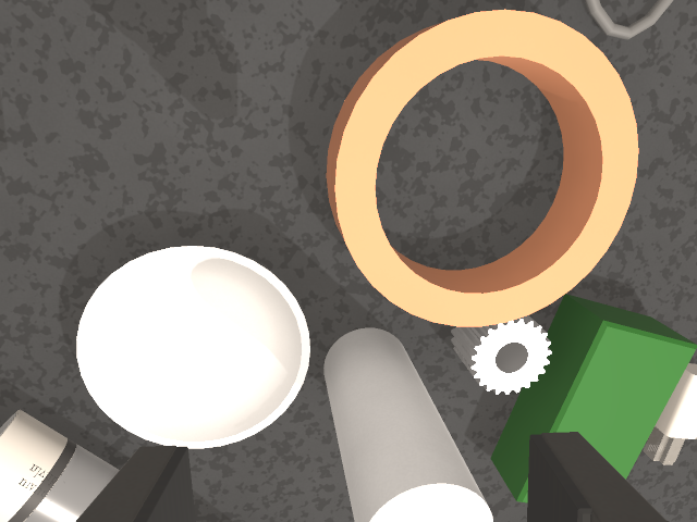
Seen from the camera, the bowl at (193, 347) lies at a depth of 19.3cm.
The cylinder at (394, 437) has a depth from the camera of 14.3cm.
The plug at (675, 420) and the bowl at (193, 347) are 20.2cm apart.
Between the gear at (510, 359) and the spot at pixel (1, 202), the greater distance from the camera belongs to the gear at (510, 359).
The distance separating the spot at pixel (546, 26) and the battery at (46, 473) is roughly 21.3cm.
